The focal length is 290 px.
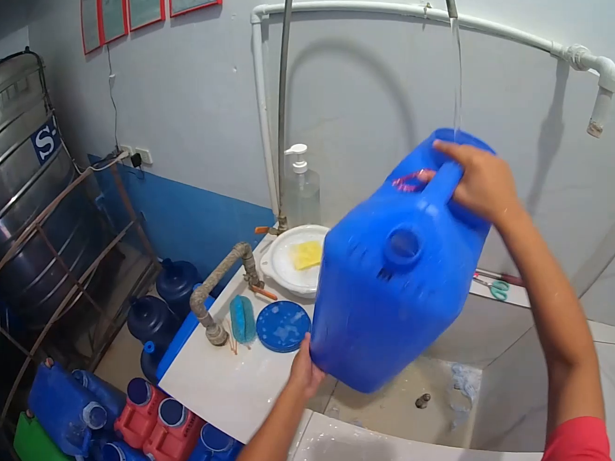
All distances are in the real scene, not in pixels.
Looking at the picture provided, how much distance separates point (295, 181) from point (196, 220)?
65.7cm

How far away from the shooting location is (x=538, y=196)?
47.3cm

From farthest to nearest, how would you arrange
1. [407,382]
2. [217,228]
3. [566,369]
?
[217,228]
[407,382]
[566,369]

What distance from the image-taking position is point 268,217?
0.94 metres

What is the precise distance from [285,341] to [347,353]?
225 millimetres

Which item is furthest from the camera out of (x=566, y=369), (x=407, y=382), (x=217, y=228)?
(x=217, y=228)

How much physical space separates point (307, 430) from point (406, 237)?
1.466 feet

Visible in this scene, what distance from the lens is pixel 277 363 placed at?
1.839 ft

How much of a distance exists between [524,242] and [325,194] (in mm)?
535

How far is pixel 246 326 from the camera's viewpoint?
604 millimetres

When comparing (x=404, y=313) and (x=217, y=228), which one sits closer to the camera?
(x=404, y=313)

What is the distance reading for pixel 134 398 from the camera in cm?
85.1

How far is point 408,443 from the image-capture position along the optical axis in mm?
410

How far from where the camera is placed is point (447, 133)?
373mm

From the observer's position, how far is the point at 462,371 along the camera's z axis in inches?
33.20

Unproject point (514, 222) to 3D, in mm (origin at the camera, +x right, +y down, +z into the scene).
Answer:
(240, -8, 271)

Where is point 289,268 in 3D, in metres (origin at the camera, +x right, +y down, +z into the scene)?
(-0.043, 0.091, 0.685)

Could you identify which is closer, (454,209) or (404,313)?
(404,313)

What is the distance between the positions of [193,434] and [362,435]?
0.77 m

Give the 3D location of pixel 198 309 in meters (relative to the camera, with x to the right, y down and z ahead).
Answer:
(-0.209, 0.146, 0.499)

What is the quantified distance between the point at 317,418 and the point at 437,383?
0.59m

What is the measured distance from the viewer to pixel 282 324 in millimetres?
609

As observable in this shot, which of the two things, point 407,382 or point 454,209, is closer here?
point 454,209
